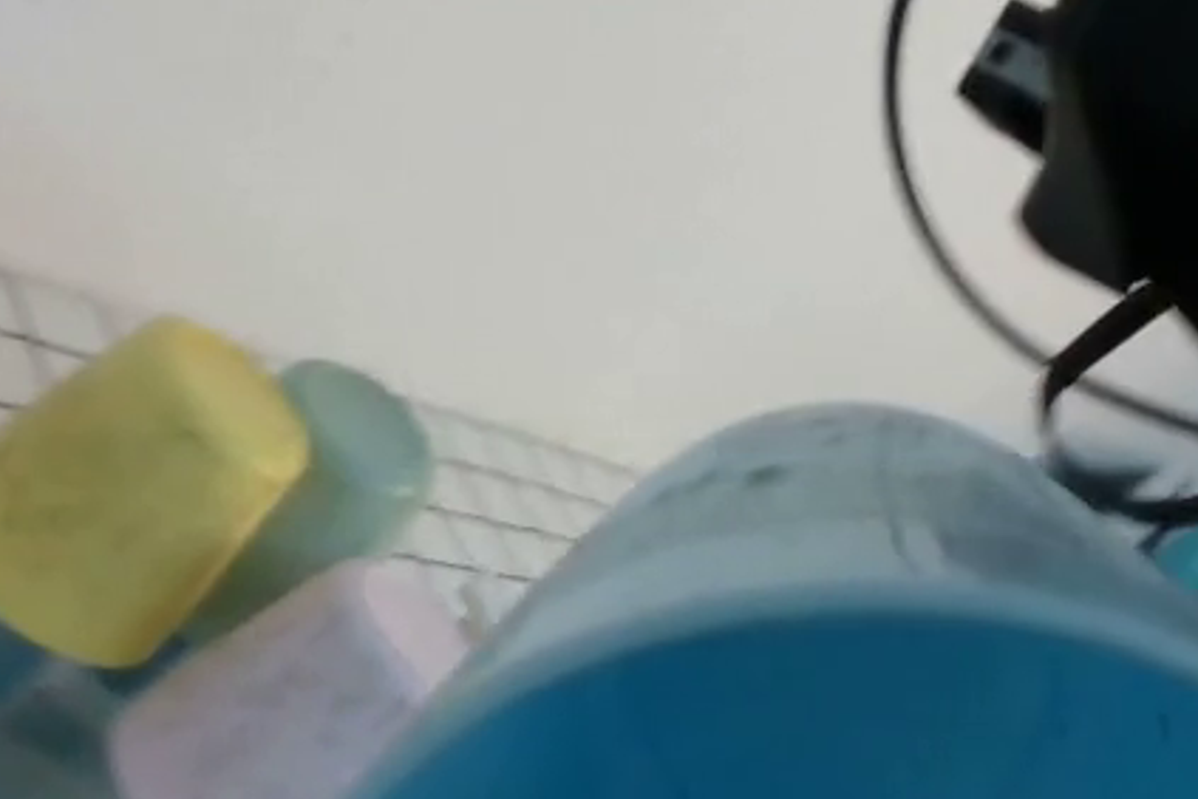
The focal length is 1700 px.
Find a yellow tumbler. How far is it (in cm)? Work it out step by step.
Location: (97, 514)
Endpoints: (46, 398), (210, 586)
Apparent size = sqrt((210 - 46)^2 + (586 - 398)^2) = 249 px
Physical size: about 6.4 cm
Distance from the camera = focal length * physical size / apparent size = 1700 * 6.4 / 249 = 43.7 cm
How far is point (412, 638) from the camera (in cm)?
44.6
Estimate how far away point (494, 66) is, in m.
0.696
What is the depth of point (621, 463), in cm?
96.5
